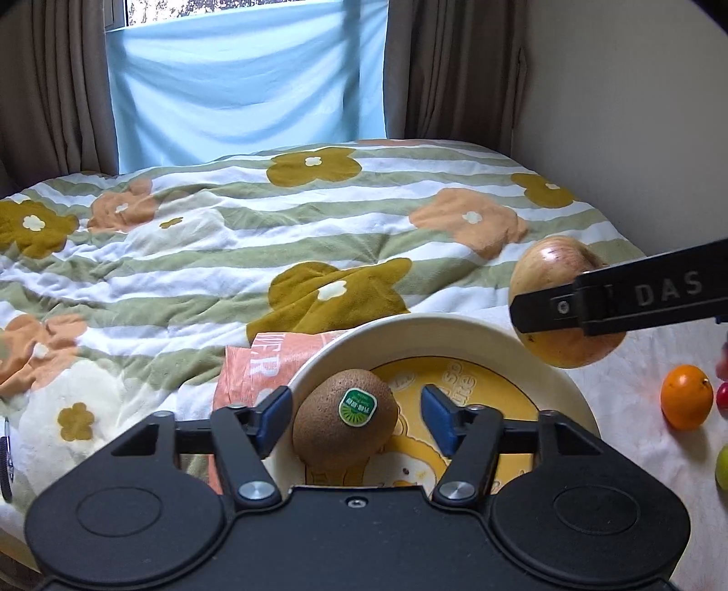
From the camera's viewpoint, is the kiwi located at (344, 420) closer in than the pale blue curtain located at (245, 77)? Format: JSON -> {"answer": true}
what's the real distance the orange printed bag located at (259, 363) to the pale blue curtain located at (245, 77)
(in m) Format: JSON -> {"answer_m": 1.285}
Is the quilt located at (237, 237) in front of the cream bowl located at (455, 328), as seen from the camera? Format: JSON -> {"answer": false}
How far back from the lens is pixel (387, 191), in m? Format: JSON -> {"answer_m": 0.816}
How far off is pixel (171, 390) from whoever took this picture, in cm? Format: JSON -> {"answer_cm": 43.0}
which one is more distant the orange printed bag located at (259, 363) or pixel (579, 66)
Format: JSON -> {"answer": "pixel (579, 66)"}
